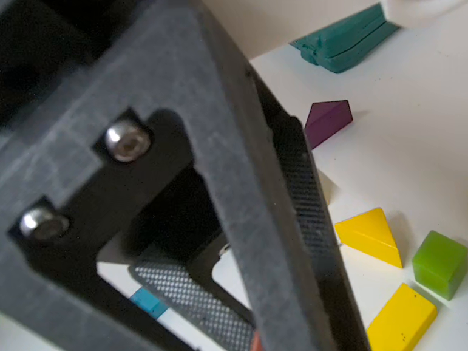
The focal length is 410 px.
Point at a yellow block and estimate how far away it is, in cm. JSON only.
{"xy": [408, 313], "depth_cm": 29.4}
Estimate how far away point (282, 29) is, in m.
0.110
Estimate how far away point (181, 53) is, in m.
0.068
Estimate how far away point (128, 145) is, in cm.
7.2
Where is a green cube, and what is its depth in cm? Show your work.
Pixel: (440, 257)
Edge pixels: (427, 288), (454, 240)
Size in pixels = √((454 - 427)² + (288 - 240)²) = 55 px
Actual size ≈ 3.8 cm
Depth = focal length × actual size / size in pixels = 410 × 3.8 / 55 = 28.3 cm
